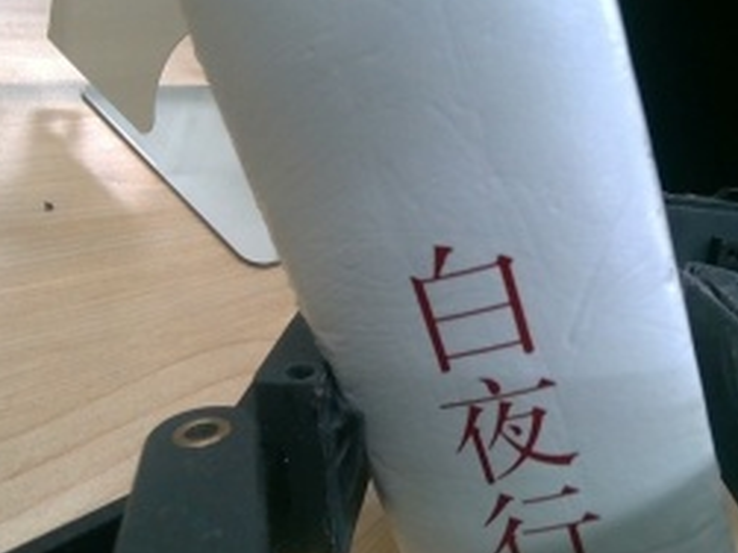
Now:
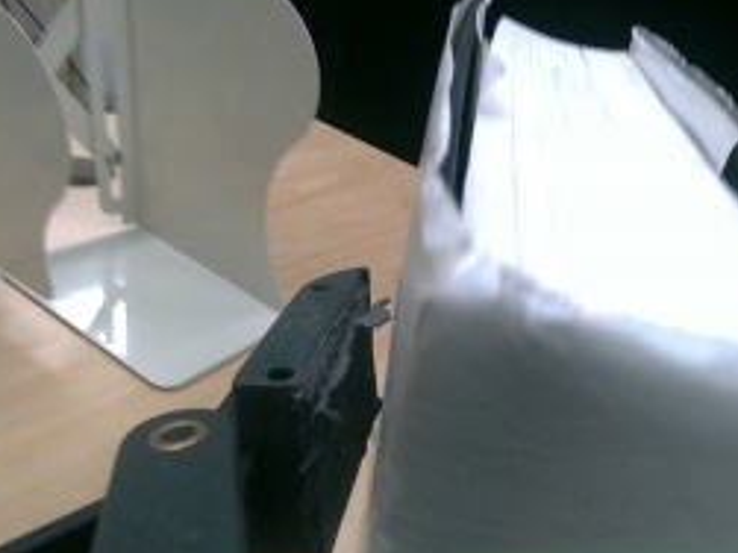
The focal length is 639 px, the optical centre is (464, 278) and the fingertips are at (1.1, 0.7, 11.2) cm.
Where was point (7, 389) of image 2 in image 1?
[86, 218]
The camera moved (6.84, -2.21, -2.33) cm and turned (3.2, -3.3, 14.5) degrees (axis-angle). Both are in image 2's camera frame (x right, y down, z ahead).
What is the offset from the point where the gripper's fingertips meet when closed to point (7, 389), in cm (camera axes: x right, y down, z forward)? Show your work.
In image 1: (86, 218)
Lens distortion: small
Corrected for the turn = (86, 218) rotated by (-3.2, 3.3, -14.5) degrees = (135, 344)
Parallax in x = 135 − 7 = 128 px
Pixels from centre = 135 − 464 = -329 px
Depth = (focal length × move right − pixels from centre × move ahead) ÷ parallax = (639 × 6.84 − (-329) × (-2.33)) ÷ 128 = (4370.76 − 766.57) ÷ 128 = 3604.19 ÷ 128 = 28.2 cm
Right of the camera ≈ -20.5 cm
Down from the camera ≈ 5.0 cm
From the fingertips = (right, down, depth) − fingertips = (-20.5, 5.0, 28.2) − (1.1, 0.7, 11.2) = (-21.6, 4.3, 17.0) cm
Between the fingers? no
